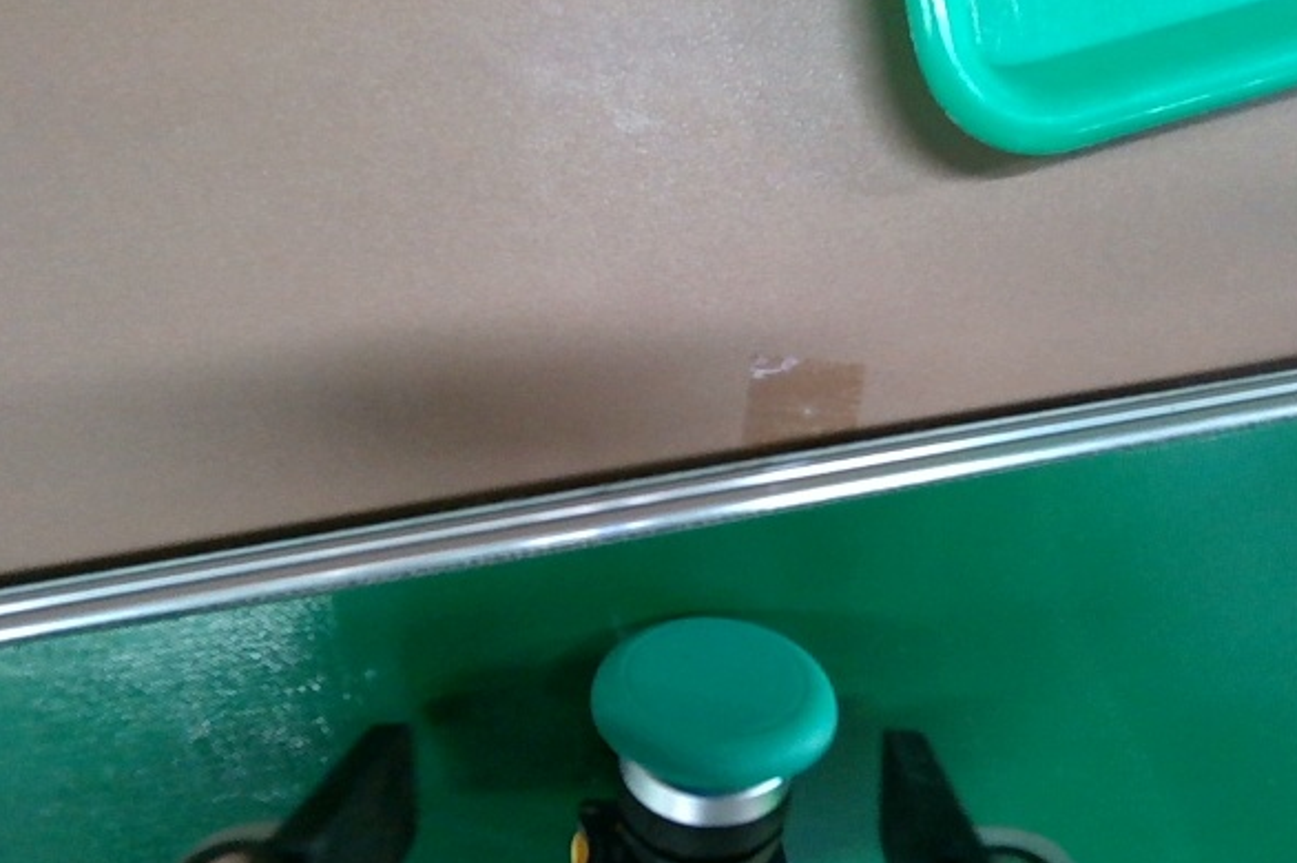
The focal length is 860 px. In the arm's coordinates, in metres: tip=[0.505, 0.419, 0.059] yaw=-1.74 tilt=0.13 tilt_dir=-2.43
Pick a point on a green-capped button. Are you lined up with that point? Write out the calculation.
Green-capped button: pixel (711, 709)
Spot straight below the gripper: (655, 757)
Gap right in the image ≈ 0.010 m
Gap up in the image ≈ 0.021 m
Image right, in the arm's axes = (cos(yaw), sin(yaw)) = (cos(-1.74), sin(-1.74)) = (-0.168, -0.986)
Image up, in the arm's axes = (-sin(yaw), cos(yaw)) = (0.986, -0.168)
Move = gap right × image right + gap up × image up = 0.010 × (-0.168, -0.986) + 0.021 × (0.986, -0.168) = (0.019, -0.013) m
Goal = tip + move = (0.505, 0.419) + (0.019, -0.013) = (0.524, 0.406) m
Distance to move = √(0.019² + (-0.013)²) = 0.023 m
Lined up (within 0.02 m)? 0.023 ≥ 0.02, so no
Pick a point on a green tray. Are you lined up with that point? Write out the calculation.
Green tray: pixel (1149, 23)
Spot straight below the gripper: (655, 757)
Gap right in the image ≈ 0.128 m
Gap up in the image ≈ 0.150 m
Image right, in the arm's axes = (cos(yaw), sin(yaw)) = (cos(-1.74), sin(-1.74)) = (-0.168, -0.986)
Image up, in the arm's axes = (-sin(yaw), cos(yaw)) = (0.986, -0.168)
Move = gap right × image right + gap up × image up = 0.128 × (-0.168, -0.986) + 0.150 × (0.986, -0.168) = (0.126, -0.151) m
Goal = tip + move = (0.505, 0.419) + (0.126, -0.151) = (0.631, 0.268) m
Distance to move = √(0.126² + (-0.151)²) = 0.197 m
Lined up (within 0.02 m)? 0.197 ≥ 0.02, so no
